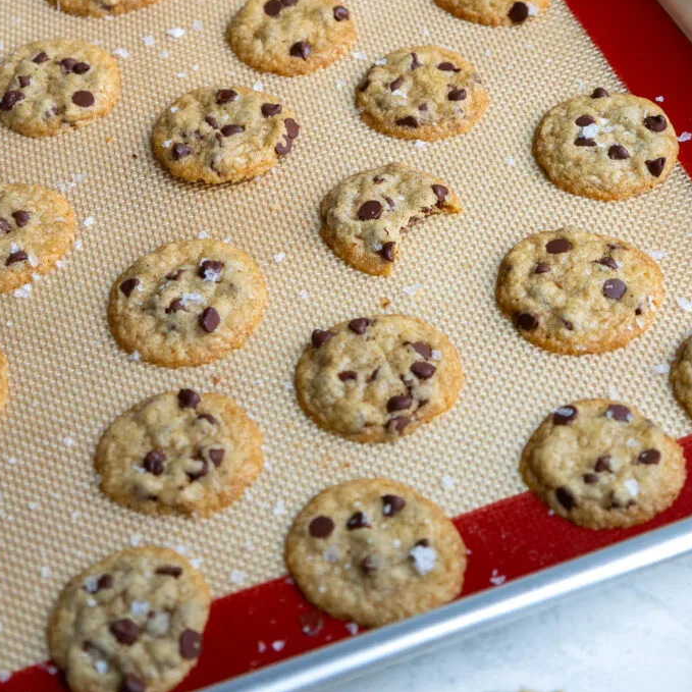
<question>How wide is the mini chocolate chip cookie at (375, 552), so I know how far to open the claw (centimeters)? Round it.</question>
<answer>5 centimeters</answer>
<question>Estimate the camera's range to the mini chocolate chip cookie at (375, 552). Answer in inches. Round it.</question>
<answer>17 inches</answer>
